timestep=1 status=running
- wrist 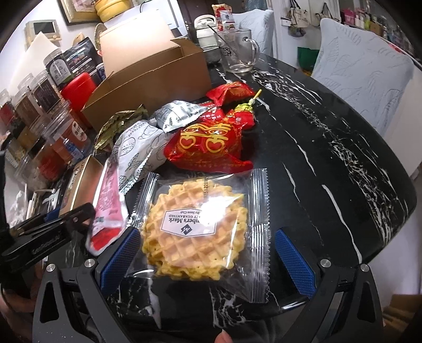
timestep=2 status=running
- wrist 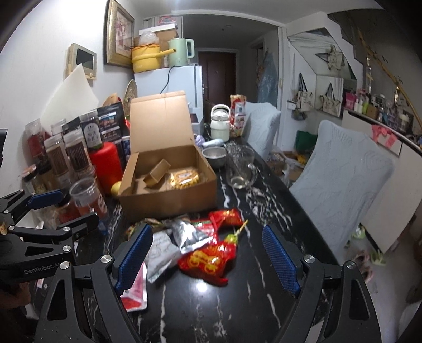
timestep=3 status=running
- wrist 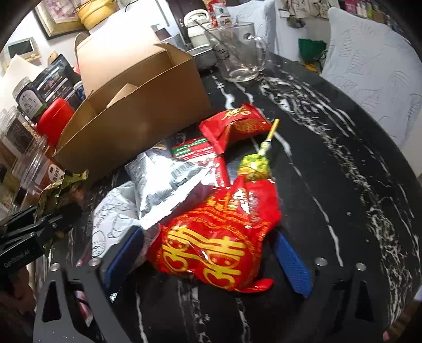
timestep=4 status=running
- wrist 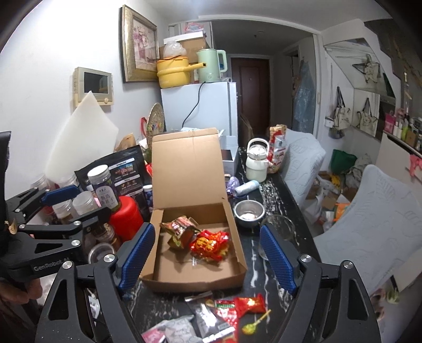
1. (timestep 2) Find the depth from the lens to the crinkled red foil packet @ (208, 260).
25.2 cm.
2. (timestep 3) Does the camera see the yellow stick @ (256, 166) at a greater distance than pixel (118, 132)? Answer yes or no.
No.
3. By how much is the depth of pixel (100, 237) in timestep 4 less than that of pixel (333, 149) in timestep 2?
23.7 cm.
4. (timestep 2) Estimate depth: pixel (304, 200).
68.4 cm.
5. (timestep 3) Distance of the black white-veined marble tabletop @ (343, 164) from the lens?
12.3 cm.
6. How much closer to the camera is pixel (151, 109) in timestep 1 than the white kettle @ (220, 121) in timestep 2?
49.3 cm.
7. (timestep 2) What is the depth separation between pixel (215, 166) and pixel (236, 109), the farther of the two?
22.6 cm.
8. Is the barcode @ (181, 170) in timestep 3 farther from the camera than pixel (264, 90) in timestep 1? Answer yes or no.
No.
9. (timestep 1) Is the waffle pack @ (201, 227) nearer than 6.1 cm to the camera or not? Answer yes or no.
No.
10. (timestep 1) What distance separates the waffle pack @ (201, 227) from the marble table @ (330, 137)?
19.5 cm.
